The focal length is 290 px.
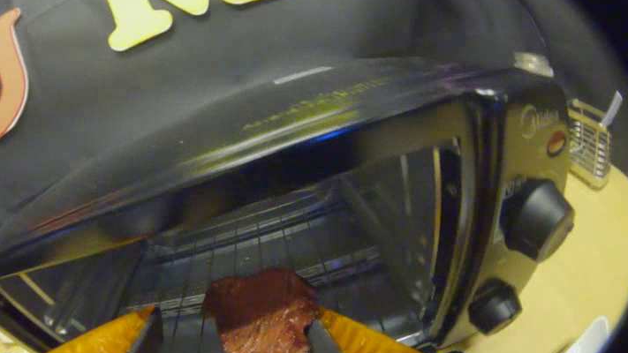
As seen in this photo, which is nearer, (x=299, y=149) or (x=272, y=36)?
(x=299, y=149)

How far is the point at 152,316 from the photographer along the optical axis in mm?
108

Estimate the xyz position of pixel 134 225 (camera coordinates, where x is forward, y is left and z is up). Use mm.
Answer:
(73, 54, -17)

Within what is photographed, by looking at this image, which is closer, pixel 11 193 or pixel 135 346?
pixel 135 346

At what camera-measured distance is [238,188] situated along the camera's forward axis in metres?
0.076

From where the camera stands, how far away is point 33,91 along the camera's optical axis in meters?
0.304

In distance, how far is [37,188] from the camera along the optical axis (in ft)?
1.175

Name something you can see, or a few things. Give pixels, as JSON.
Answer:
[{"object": "black electric oven", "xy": [278, 133]}]

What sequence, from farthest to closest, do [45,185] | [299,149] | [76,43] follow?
1. [45,185]
2. [76,43]
3. [299,149]

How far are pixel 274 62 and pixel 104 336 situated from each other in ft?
1.519

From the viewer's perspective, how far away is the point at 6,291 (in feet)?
0.229

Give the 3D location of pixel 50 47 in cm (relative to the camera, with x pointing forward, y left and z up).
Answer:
(29.0, 43.8, 30.0)

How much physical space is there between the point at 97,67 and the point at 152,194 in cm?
46.9

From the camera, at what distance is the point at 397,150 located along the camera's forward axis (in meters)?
0.083

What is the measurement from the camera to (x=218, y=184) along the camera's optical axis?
2.92 inches

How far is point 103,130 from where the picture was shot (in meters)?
0.379

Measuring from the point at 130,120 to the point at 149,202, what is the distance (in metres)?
0.425

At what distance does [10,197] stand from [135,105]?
39.7cm
